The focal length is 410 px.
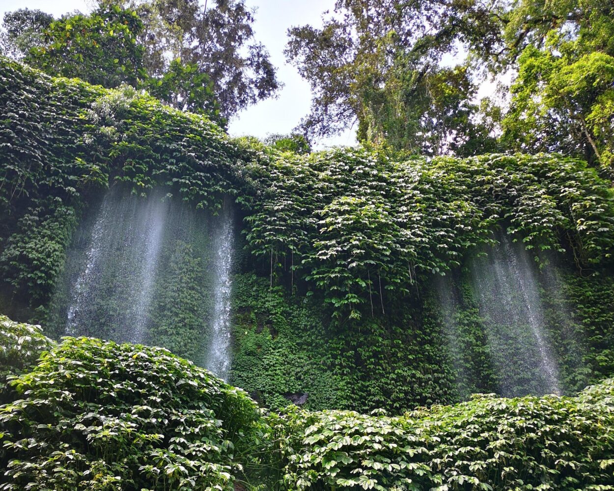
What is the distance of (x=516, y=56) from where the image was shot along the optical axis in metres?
17.0

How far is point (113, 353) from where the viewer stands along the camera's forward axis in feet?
14.0

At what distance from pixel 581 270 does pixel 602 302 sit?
88 centimetres

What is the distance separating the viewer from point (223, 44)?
62.3 feet

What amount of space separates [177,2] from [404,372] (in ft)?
59.4

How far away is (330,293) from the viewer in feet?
28.7

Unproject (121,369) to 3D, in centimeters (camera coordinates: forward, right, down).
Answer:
(409, -185, 123)

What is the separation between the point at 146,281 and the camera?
8484 millimetres

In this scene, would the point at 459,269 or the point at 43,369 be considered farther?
the point at 459,269

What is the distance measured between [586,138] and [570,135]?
54 centimetres

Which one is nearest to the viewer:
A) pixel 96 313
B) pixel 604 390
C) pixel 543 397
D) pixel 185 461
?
pixel 185 461

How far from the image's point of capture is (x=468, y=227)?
387 inches

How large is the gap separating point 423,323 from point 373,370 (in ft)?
5.72

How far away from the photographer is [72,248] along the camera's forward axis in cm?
825

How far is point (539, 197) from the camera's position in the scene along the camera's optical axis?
10250mm

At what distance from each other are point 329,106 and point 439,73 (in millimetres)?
5478

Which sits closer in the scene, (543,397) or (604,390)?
(543,397)

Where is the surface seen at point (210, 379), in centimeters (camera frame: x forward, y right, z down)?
(464, -109, 151)

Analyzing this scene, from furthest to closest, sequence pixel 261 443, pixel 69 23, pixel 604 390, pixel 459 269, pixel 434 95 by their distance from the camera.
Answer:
pixel 434 95 → pixel 69 23 → pixel 459 269 → pixel 604 390 → pixel 261 443

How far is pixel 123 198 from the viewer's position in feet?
30.3

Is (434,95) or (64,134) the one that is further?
(434,95)

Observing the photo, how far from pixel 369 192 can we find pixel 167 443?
304 inches

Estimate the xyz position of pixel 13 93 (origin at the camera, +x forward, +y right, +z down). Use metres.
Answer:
(8.61, -6.14, -3.18)
